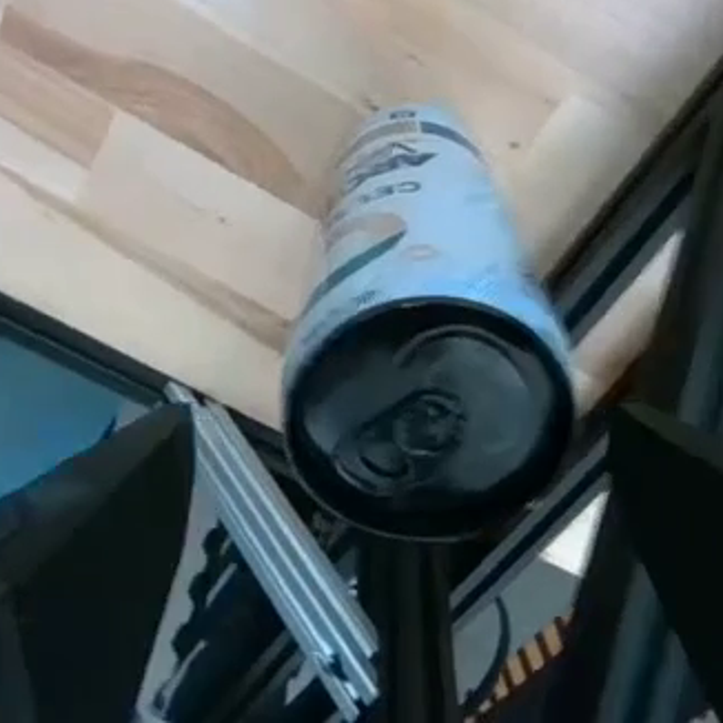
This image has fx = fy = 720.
Prompt: Fingertips: closer than 1 cm to the can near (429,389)? Answer in JSON.
Response: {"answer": false}

